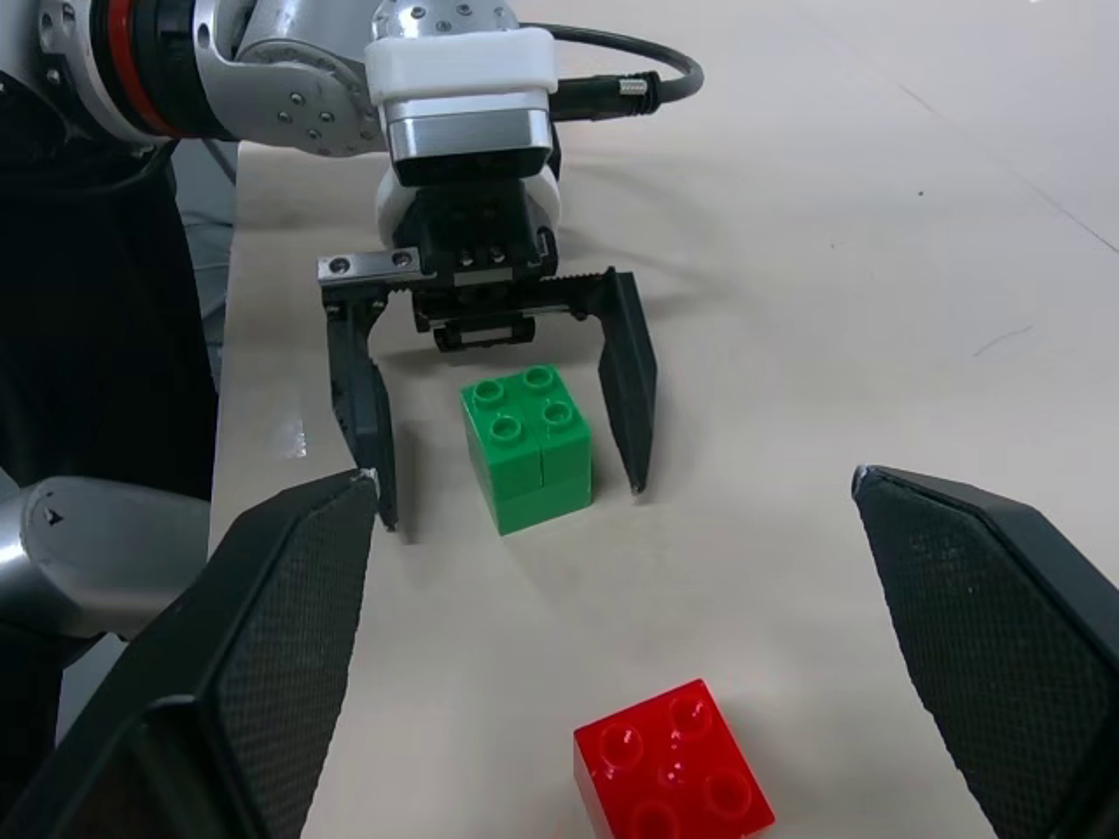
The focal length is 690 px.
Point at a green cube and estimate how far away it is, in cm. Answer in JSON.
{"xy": [527, 443], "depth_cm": 19.2}
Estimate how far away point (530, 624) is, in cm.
19.2
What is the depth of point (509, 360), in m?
0.259
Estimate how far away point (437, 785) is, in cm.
16.3
